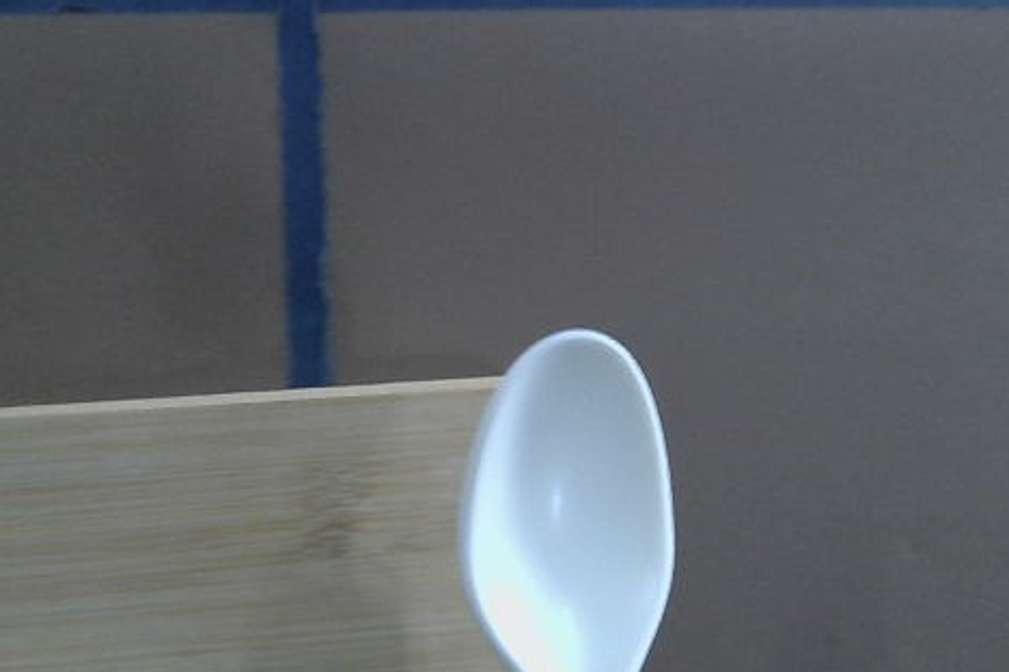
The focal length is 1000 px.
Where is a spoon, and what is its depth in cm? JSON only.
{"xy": [565, 524], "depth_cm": 15.1}
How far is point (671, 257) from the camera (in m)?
0.237
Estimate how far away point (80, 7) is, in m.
0.219
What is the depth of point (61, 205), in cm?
21.6
